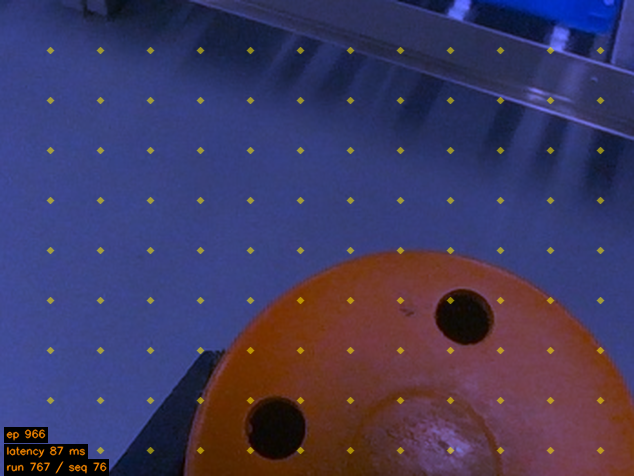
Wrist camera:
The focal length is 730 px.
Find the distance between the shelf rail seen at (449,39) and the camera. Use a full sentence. From where the picture was taken, the shelf rail seen at (449,39) is about 100.6cm away.
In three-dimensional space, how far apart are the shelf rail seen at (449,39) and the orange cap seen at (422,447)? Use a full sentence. Measured point to point, the shelf rail seen at (449,39) and the orange cap seen at (422,447) are 99.9cm apart.
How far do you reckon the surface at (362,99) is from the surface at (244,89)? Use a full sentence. From the surface at (362,99) to the surface at (244,89) it is 22.8cm.
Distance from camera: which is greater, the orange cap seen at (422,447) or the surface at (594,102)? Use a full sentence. Seen from the camera, of the orange cap seen at (422,447) and the surface at (594,102) the further one is the surface at (594,102).
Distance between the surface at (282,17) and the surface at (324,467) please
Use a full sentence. The distance separating the surface at (282,17) and the surface at (324,467) is roughly 106.8cm.
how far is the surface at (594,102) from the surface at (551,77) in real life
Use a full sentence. The Euclidean distance from the surface at (551,77) to the surface at (594,102) measures 6.9cm.
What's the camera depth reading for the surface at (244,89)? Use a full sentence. Looking through the camera, the surface at (244,89) is about 139.5cm away.
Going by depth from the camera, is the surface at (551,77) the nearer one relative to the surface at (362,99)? Yes
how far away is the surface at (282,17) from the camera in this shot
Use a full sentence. In camera coordinates, the surface at (282,17) has a depth of 107.6cm.
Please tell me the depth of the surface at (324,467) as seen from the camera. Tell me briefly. The scene depth at the surface at (324,467) is 6.9cm.
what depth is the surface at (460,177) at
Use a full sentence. The z-distance from the camera to the surface at (460,177) is 130.1cm.
